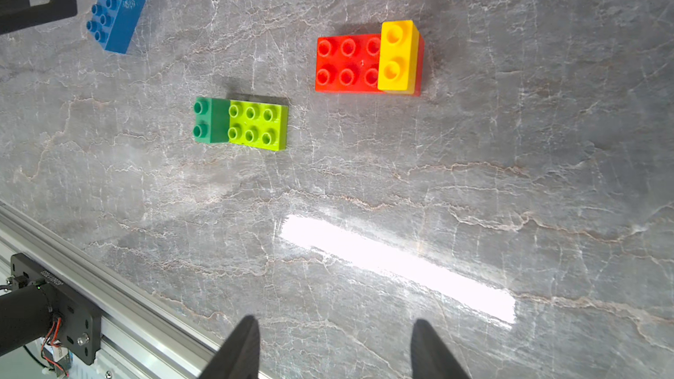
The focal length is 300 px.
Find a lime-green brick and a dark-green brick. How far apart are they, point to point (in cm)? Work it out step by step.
Lime-green brick: pixel (257, 125), depth ≈ 22.7 cm
Dark-green brick: pixel (210, 120), depth ≈ 22.2 cm
Difference in the image plane ≈ 3.3 cm
Depth difference = 22.7 - 22.2 = 0.5 cm
Straight-line distance = sqrt(difference in the image plane^2 + depth difference^2) = sqrt(3.3^2 + 0.5^2) = 3.3 cm
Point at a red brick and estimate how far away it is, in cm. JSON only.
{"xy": [346, 62], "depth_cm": 18.4}
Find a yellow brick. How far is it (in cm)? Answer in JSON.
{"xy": [395, 55], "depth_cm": 15.2}
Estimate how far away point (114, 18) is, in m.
0.275
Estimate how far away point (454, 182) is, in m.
0.182
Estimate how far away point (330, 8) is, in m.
0.205
